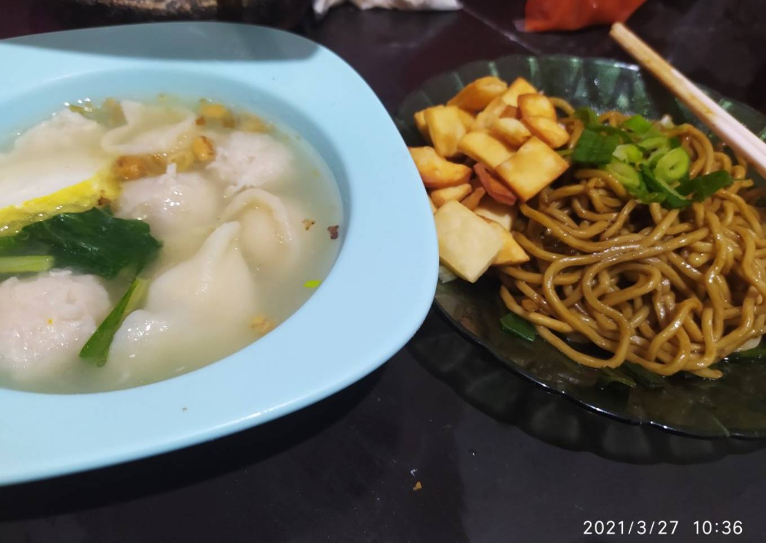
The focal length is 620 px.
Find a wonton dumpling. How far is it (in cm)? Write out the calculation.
Location: (190, 312)
Edges: (118, 378), (244, 260)
Span in the image = √((244 − 118)² + (378 − 260)²) = 173 px
True span ≈ 5.9 cm
Depth = focal length × true span / span in the image = 620 × 5.9 / 173 = 21.1 cm
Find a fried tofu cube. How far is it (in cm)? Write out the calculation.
Location: (465, 240)
Edges: (444, 204), (483, 272)
Span in the image = √((483 − 444)² + (272 − 204)²) = 78 px
True span ≈ 3.1 cm
Depth = focal length × true span / span in the image = 620 × 3.1 / 78 = 24.6 cm
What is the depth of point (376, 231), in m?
0.200
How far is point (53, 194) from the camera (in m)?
0.226
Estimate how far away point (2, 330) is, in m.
0.199
